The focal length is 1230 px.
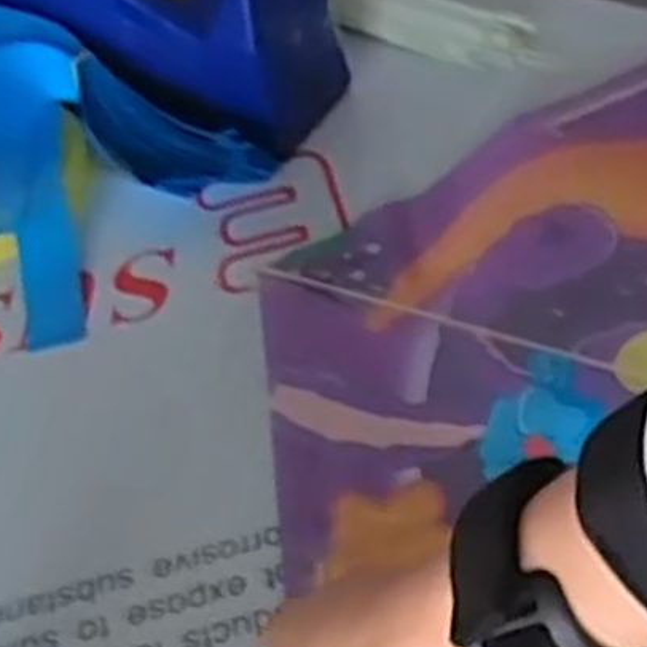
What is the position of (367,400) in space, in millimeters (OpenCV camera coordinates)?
(20, 34, 543)

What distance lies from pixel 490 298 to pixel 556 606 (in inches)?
11.83

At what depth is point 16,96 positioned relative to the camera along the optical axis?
2.233 feet

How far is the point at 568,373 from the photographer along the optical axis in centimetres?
52.5

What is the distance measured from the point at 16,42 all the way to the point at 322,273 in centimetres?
21.6

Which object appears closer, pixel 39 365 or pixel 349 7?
pixel 39 365

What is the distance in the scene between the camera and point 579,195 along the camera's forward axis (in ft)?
1.920

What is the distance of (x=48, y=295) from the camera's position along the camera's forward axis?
627 mm

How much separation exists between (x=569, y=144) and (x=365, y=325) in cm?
14.9

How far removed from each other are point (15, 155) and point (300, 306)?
7.51 inches

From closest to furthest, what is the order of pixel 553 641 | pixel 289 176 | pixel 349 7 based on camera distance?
pixel 553 641 → pixel 289 176 → pixel 349 7

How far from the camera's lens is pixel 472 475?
1.670 feet

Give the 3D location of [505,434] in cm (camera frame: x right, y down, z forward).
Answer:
(7.7, 4.7, 51.4)

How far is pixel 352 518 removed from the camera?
1.640ft

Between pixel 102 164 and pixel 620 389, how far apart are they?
31.0 centimetres

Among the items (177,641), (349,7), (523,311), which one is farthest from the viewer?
(349,7)

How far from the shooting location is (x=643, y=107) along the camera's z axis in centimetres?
63.8

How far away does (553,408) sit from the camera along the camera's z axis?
0.513 metres

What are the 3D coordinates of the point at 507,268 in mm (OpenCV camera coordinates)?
(85, -25, 569)

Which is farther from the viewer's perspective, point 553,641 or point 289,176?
point 289,176

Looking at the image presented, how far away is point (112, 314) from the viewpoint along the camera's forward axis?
2.003 ft

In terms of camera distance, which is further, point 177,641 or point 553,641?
point 177,641

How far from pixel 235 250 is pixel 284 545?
182 mm
